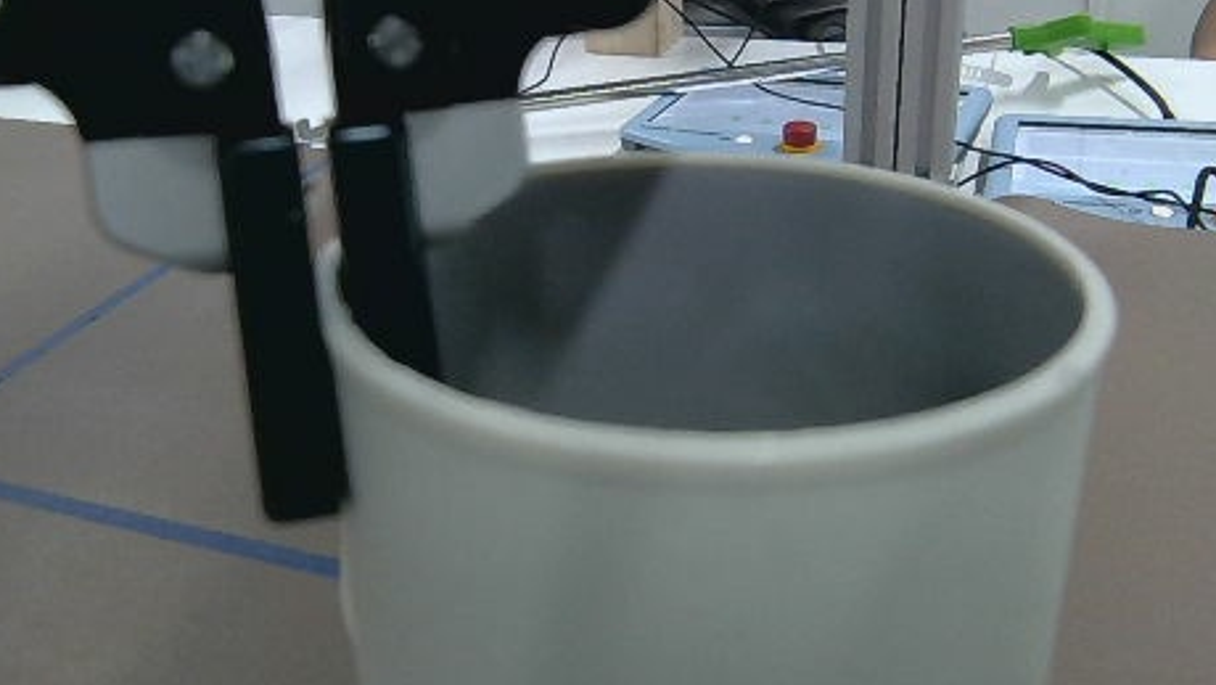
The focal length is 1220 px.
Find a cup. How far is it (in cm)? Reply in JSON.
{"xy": [704, 559], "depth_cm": 10.2}
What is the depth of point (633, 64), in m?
1.39
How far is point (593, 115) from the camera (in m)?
1.22
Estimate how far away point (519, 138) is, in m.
0.13
